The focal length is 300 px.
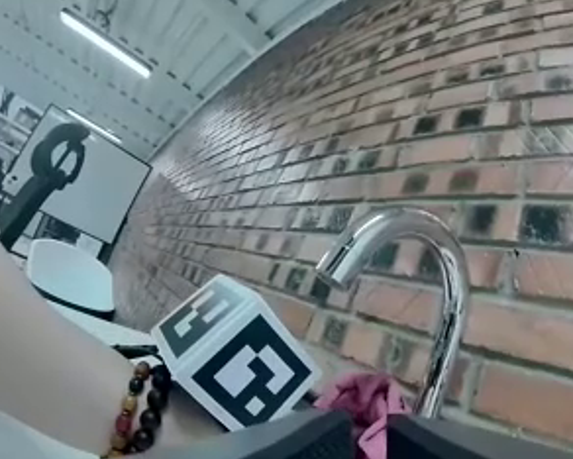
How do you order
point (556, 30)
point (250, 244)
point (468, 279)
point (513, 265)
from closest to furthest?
1. point (468, 279)
2. point (513, 265)
3. point (556, 30)
4. point (250, 244)

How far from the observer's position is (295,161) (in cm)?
73.8

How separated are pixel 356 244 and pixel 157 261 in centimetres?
133.4

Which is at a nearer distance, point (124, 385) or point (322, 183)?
point (124, 385)

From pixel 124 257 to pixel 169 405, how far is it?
2.43 metres

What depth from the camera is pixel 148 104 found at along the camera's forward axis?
14.149 ft

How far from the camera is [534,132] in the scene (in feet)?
0.95

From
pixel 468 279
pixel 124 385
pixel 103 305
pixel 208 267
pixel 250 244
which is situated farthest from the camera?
pixel 103 305

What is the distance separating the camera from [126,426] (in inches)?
5.79

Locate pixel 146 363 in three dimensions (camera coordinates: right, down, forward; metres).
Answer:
(-0.092, 0.081, 0.177)

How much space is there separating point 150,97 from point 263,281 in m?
4.42

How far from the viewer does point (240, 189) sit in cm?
93.3

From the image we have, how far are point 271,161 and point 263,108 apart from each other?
1.497 feet

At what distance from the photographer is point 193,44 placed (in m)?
2.83

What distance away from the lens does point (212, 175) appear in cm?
126.2

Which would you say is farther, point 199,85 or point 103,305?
point 199,85

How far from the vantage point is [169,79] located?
3552 mm

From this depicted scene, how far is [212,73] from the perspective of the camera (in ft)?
10.34

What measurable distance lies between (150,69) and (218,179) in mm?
2456

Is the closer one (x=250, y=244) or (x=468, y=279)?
(x=468, y=279)

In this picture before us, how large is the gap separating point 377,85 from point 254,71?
1453mm

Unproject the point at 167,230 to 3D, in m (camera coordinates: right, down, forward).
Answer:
(-0.569, -0.001, 1.449)

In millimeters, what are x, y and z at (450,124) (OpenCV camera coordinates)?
(247, -173, 409)
